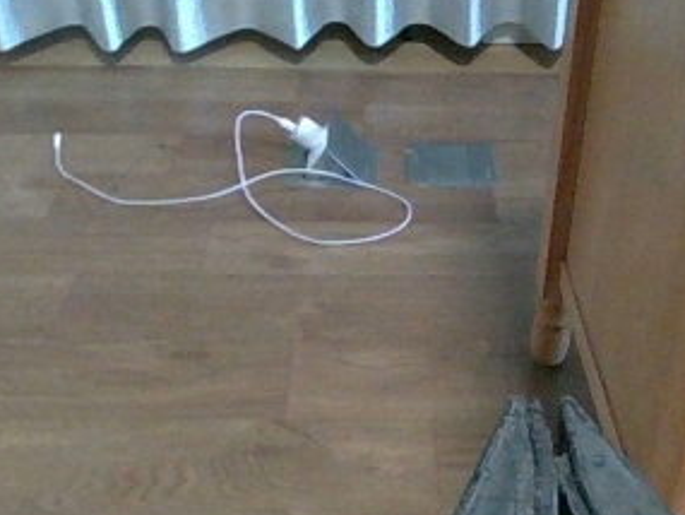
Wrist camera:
- In this picture, how far from the camera is the spot at [674, 227]? [centimeters]
- 50.4 centimetres
- quick q: the spot at [426, 314] under 60 centimetres from the cam? Return a boolean.
- False
- Which object, the spot at [433, 429] or the spot at [183, 138], has more distance to the camera?
- The spot at [183, 138]
